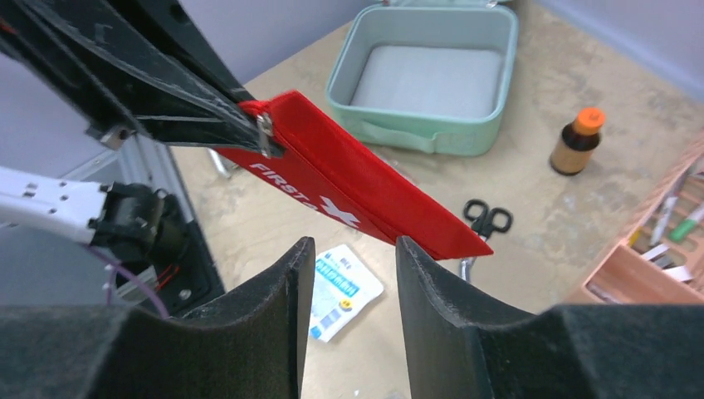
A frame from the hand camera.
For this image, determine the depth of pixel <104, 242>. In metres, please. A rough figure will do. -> Around 0.43 m.
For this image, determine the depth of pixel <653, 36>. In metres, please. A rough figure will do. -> Around 0.52 m.
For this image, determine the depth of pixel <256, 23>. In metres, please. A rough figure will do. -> Around 0.66 m.
